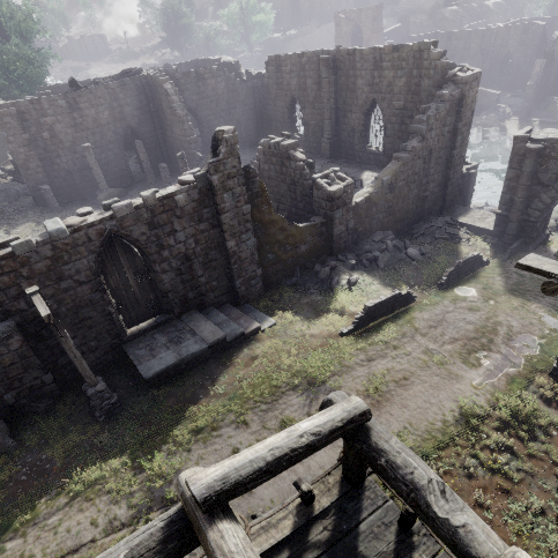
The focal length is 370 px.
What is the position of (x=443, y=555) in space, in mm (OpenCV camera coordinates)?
(2681, 4517, 5606)

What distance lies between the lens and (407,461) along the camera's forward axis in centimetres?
448

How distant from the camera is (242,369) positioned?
42.5 ft

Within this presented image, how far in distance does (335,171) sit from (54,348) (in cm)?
1374

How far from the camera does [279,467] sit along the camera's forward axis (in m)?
3.98

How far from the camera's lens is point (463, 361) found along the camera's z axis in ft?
39.8

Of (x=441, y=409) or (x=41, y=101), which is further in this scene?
(x=41, y=101)

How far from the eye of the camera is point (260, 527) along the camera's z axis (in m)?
5.80

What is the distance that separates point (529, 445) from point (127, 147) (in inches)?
1604

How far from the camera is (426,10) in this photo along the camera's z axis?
3063 inches

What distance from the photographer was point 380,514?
6121 millimetres

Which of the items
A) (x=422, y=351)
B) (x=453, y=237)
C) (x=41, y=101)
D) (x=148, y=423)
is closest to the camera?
(x=148, y=423)

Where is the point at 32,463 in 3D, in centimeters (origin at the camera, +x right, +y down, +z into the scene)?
(-727, 549, 1053)

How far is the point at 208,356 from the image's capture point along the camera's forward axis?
13.5 meters

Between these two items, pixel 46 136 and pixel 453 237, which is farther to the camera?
pixel 46 136

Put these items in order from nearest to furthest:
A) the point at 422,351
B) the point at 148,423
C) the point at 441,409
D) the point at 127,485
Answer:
the point at 127,485 → the point at 441,409 → the point at 148,423 → the point at 422,351

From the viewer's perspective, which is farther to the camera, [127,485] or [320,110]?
[320,110]

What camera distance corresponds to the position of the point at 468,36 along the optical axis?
179ft

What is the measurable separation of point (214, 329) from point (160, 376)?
2536 millimetres

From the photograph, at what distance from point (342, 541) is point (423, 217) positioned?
2047cm

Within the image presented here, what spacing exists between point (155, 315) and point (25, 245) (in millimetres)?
5125

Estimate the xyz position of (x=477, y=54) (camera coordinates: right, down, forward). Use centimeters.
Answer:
(2788, -3106, 5474)

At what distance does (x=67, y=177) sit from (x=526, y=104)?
156 ft
